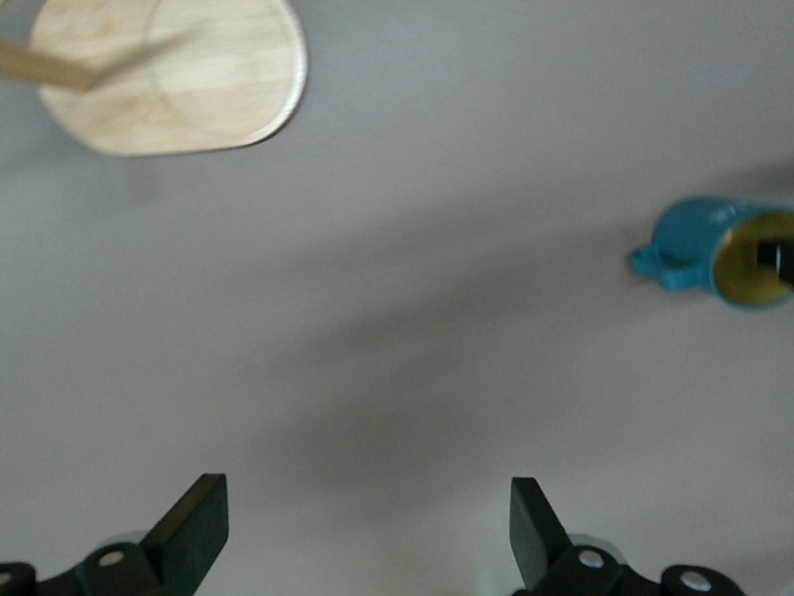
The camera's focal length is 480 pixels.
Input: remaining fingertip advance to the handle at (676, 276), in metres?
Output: 0.23
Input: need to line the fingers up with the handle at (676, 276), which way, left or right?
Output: right
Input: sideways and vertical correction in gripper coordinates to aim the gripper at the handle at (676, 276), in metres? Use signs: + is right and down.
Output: [0.23, -0.06]
